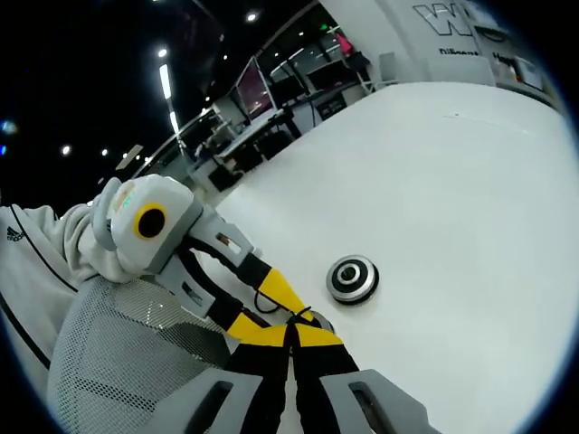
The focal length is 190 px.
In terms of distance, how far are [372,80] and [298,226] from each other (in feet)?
8.112

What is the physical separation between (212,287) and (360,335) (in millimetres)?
125

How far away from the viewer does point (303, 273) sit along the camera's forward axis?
0.648ft

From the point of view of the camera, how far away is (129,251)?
10.1cm

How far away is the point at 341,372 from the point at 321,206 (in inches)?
8.95

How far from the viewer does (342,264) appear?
0.512ft

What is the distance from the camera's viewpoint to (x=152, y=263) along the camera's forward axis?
12.2 cm

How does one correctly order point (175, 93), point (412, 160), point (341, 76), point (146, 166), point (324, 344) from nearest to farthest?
point (324, 344), point (412, 160), point (341, 76), point (175, 93), point (146, 166)

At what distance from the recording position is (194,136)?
3184mm

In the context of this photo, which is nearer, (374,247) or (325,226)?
(374,247)

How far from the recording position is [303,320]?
13.2 centimetres

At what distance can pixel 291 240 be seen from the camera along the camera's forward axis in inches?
9.65

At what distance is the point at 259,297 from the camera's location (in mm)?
206

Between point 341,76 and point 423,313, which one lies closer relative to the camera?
point 423,313

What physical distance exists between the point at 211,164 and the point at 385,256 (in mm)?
3850

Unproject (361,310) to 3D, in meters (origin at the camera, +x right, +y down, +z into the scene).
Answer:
(0.056, 0.066, 0.137)

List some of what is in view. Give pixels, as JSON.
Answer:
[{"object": "thin black rubber ring", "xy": [302, 311]}]

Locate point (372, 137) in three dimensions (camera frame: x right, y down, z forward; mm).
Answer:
(167, -191, 340)
